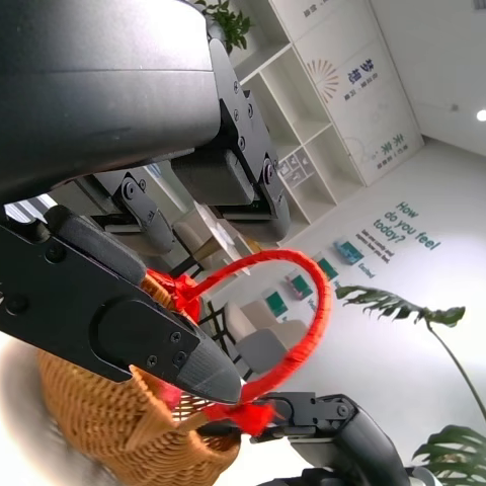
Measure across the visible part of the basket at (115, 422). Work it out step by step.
True size ≈ 13.5 cm
Edge pixels: (41, 384), (224, 470)
Size in the image = √((224 - 41)² + (470 - 384)²) = 202 px
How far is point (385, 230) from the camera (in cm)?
348.4
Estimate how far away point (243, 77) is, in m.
3.52
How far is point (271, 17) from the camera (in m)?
3.28
